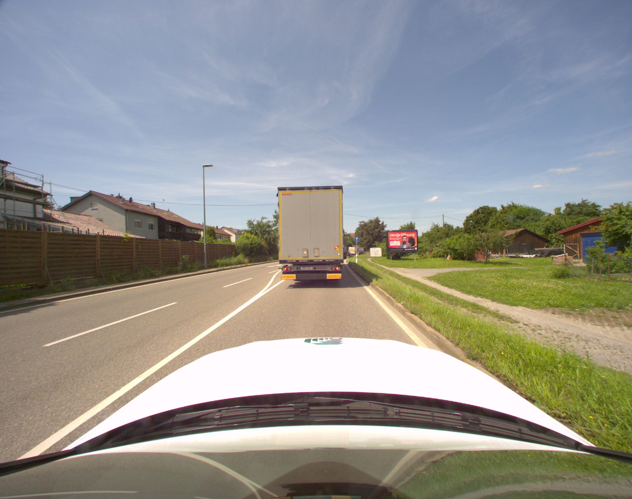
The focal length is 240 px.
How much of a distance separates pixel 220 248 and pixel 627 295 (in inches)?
948

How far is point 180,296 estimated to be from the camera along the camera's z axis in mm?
7994

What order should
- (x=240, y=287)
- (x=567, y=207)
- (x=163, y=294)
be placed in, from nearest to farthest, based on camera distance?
(x=163, y=294) → (x=240, y=287) → (x=567, y=207)

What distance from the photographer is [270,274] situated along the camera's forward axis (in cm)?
1463

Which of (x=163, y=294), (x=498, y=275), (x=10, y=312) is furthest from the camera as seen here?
(x=498, y=275)

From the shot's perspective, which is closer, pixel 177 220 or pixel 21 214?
pixel 21 214

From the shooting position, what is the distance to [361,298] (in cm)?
719

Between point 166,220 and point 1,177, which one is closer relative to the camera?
point 1,177

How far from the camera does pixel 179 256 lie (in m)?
15.9

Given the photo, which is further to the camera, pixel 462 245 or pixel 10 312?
pixel 462 245

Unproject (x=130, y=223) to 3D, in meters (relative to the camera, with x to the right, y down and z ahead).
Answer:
(-27.34, -3.50, 33.97)

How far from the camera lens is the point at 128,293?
874 cm

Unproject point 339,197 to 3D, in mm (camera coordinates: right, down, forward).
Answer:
(760, -1955, 9291)

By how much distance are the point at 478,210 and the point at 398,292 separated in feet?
234

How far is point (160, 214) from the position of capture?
41833 mm

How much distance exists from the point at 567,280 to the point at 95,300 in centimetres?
1978

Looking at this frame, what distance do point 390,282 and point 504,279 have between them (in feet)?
24.5

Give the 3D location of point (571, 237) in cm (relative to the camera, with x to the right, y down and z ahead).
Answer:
(2876, -122, 2707)

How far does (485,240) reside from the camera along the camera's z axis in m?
25.7

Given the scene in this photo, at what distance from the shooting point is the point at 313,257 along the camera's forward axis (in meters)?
9.26

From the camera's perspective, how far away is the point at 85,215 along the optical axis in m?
32.9

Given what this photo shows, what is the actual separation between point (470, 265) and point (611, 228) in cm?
1068

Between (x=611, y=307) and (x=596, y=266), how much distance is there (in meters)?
10.2
